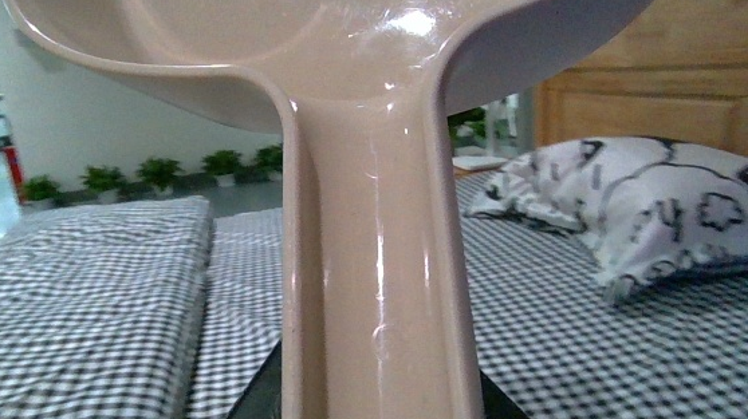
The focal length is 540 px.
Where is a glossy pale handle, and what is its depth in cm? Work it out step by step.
Position in the image: (382, 410)
Edge pixels: (284, 335), (470, 321)
Span in pixels = √((470 - 284)² + (335 - 321)²) = 187 px
Real span ≈ 2.7 cm
Depth = focal length × real span / span in pixels = 540 × 2.7 / 187 = 7.8 cm
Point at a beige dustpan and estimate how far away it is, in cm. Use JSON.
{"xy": [341, 34], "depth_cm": 16.8}
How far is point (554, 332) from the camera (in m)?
0.746
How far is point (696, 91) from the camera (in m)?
1.048
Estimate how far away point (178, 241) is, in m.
1.227
